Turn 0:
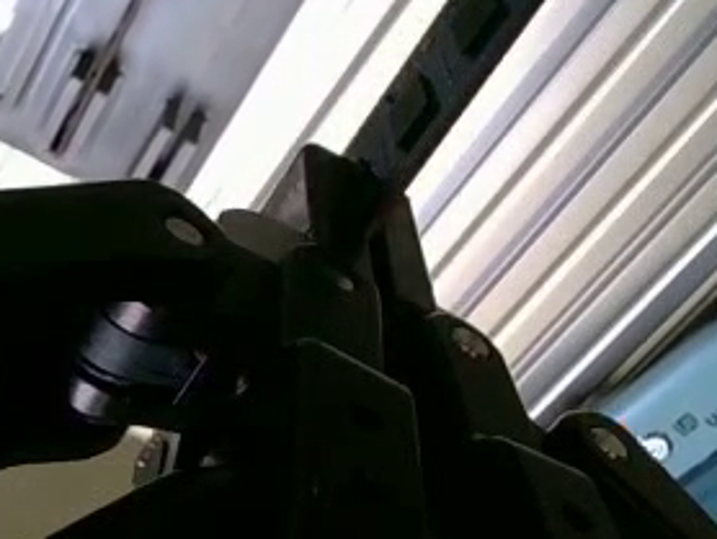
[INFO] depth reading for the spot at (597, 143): 39.9 cm
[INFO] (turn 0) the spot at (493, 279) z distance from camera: 43.0 cm
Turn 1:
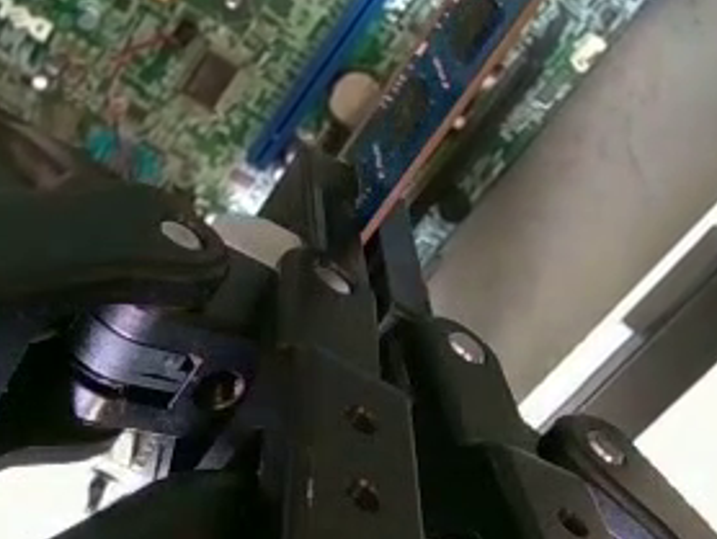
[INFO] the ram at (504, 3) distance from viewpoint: 14.6 cm
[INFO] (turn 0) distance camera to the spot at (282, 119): 38.8 cm
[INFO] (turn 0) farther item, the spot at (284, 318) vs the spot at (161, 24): the spot at (161, 24)
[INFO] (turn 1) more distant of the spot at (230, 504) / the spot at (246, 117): the spot at (246, 117)
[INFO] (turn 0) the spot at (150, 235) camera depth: 10.6 cm
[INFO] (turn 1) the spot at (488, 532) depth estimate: 9.3 cm
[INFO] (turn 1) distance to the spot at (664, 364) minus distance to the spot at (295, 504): 16.9 cm
